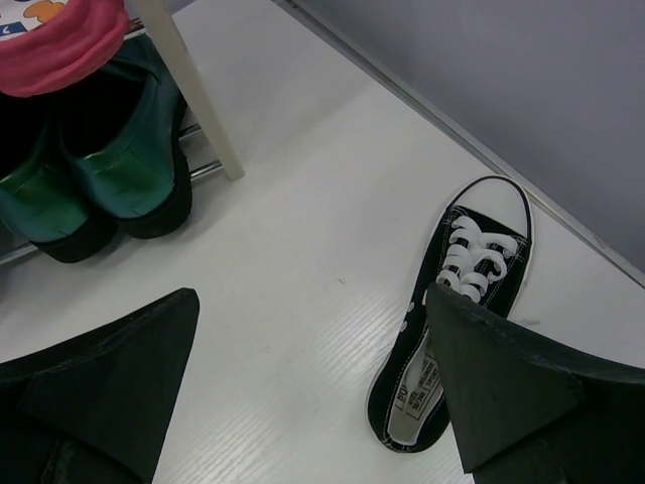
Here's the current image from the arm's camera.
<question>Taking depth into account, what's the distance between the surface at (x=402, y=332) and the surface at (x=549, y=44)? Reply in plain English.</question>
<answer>About 26.6 centimeters apart.</answer>
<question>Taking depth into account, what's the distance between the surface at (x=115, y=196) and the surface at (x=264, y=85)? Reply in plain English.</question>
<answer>About 24.5 centimeters apart.</answer>
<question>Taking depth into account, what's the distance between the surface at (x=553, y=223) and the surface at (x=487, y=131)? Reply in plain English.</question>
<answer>About 13.2 centimeters apart.</answer>
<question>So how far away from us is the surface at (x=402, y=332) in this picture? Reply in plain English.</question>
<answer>About 31.1 centimeters from the camera.</answer>
